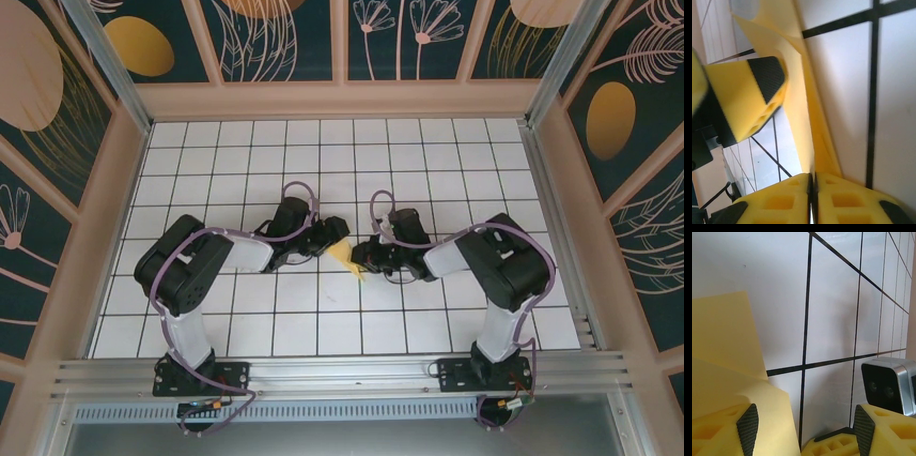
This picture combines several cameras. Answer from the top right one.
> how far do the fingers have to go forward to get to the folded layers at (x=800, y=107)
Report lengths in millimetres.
approximately 26 mm
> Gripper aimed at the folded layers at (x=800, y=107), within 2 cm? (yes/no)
no
